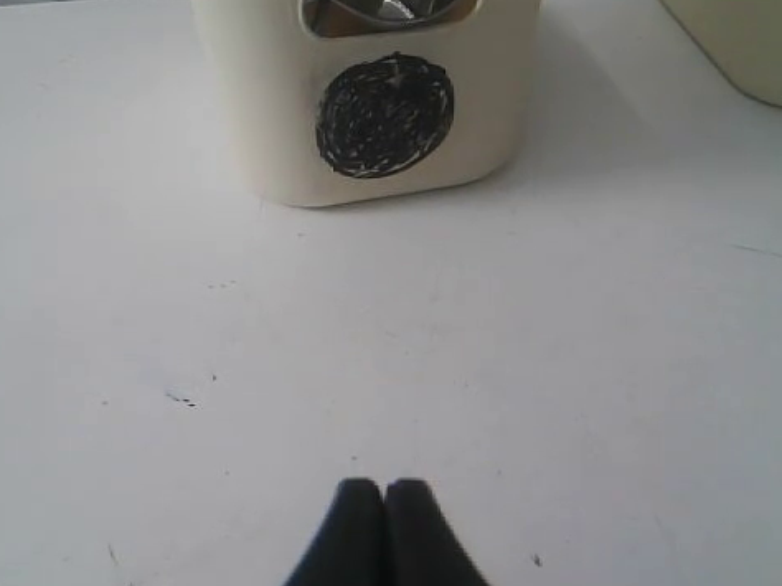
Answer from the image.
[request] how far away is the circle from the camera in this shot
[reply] 37.8 centimetres
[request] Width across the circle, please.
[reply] 6.7 centimetres
